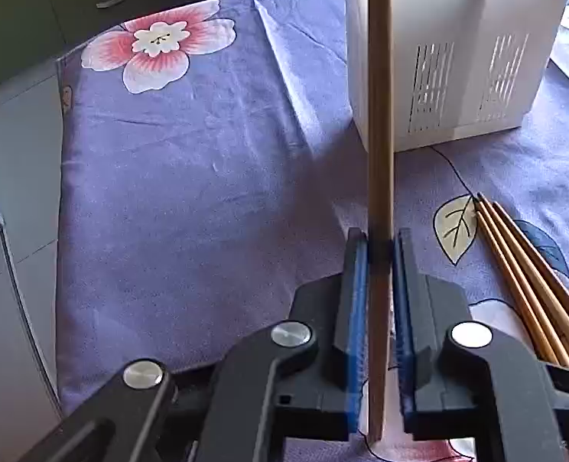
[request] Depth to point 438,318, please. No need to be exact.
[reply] about 4 in
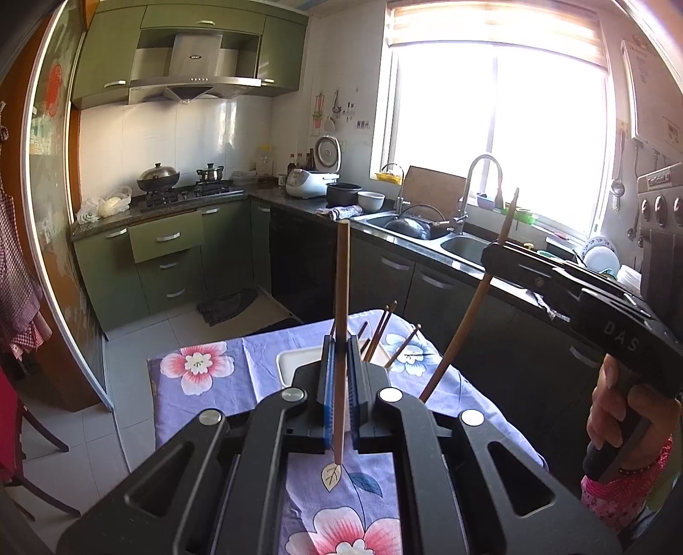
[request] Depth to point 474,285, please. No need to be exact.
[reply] about 31 in
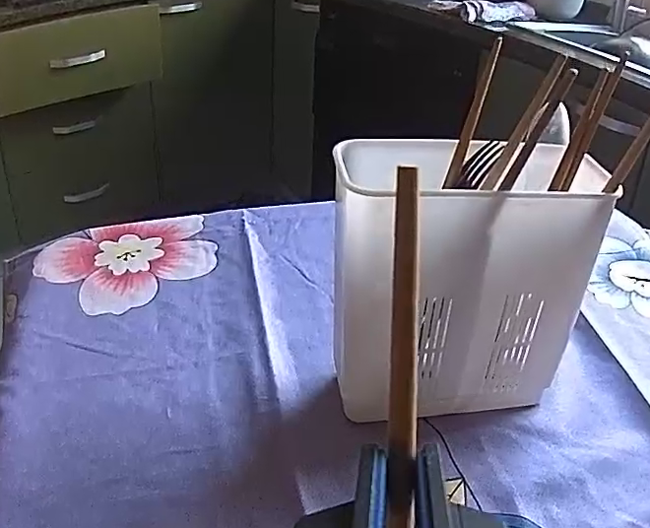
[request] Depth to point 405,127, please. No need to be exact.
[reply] about 55 in
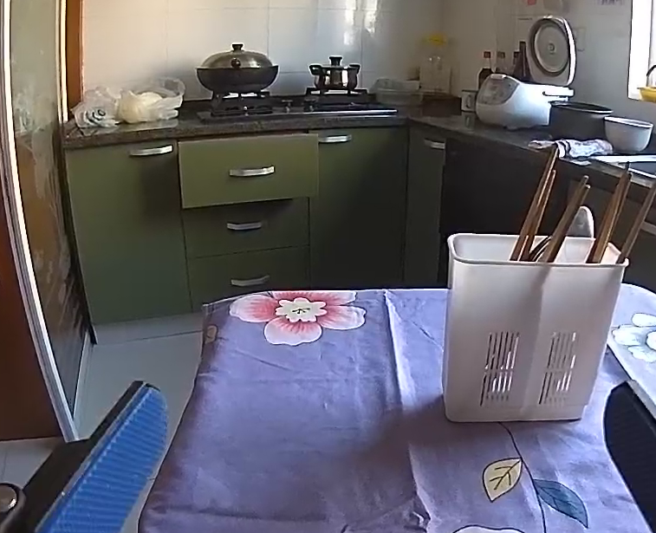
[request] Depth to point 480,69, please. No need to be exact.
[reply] about 82 in
